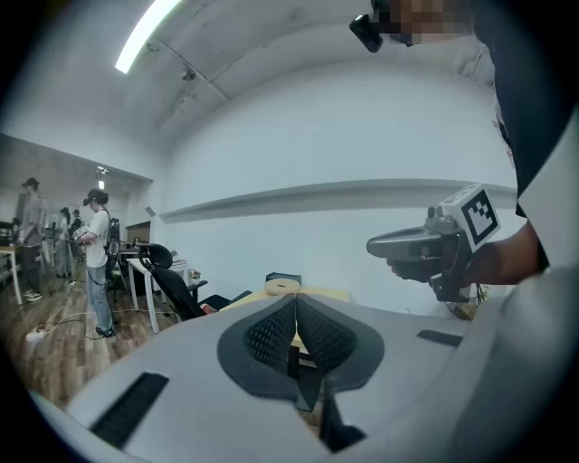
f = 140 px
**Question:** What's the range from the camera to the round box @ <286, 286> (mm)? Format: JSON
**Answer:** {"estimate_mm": 826}

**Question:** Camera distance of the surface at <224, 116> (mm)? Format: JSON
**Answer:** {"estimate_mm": 1459}

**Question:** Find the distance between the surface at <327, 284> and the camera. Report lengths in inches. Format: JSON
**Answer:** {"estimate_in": 38.6}

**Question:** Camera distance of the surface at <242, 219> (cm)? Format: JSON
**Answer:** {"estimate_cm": 132.6}

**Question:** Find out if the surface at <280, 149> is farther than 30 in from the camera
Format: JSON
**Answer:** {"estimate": true}

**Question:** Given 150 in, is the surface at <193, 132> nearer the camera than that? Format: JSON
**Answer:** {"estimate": true}

